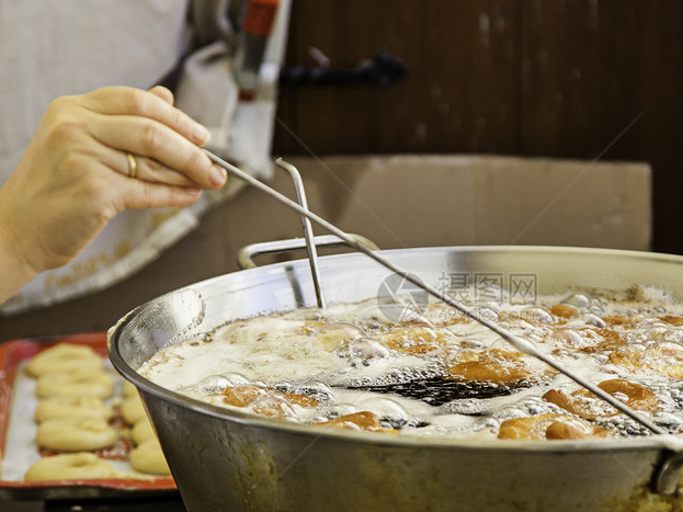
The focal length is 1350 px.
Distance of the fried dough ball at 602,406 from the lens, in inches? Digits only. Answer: 37.3
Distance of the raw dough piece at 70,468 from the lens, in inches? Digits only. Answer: 53.3
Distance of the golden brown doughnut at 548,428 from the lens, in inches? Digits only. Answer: 34.2
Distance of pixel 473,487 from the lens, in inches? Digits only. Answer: 30.8
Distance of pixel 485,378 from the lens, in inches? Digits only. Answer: 40.5
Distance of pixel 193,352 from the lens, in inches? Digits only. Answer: 42.8
